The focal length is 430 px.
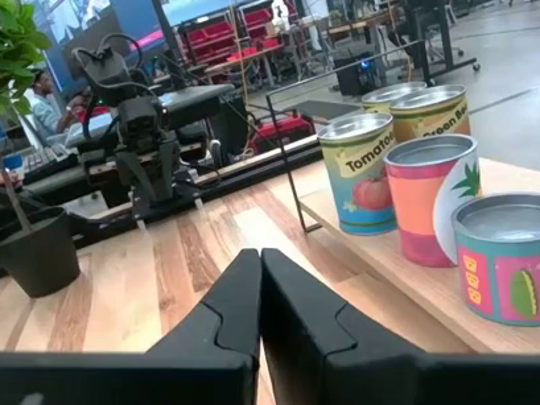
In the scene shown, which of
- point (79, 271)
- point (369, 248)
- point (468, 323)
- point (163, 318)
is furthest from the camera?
point (79, 271)

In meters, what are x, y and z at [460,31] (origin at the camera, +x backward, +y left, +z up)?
(-5.240, -2.193, 2.005)

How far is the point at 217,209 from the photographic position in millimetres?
690

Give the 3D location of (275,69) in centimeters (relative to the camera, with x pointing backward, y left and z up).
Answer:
(-447.3, -4.3, 138.4)

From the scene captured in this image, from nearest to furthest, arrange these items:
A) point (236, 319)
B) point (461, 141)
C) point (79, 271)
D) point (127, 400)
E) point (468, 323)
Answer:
point (127, 400) → point (236, 319) → point (468, 323) → point (461, 141) → point (79, 271)

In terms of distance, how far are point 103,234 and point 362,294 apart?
48.9 cm

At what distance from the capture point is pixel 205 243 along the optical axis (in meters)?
0.583

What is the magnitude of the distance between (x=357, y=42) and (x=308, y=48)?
50.3 cm

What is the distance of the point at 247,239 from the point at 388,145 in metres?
0.242

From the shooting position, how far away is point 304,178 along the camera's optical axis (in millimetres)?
713

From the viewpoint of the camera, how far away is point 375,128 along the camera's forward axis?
14.66 inches

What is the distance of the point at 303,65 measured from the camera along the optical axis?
14.857 ft

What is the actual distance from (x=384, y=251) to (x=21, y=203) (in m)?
0.599

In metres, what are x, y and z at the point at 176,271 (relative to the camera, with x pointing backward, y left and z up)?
(-0.530, 0.118, -0.086)

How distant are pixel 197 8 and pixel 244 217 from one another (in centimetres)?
384.9

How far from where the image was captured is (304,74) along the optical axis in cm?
454.9

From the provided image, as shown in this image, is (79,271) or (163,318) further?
(79,271)

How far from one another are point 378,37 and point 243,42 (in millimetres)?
1377

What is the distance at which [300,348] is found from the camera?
71 mm

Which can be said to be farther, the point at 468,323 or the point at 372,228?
the point at 372,228

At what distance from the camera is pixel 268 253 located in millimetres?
104

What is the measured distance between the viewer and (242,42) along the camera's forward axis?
4281 millimetres

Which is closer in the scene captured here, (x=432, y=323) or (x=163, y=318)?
(x=432, y=323)
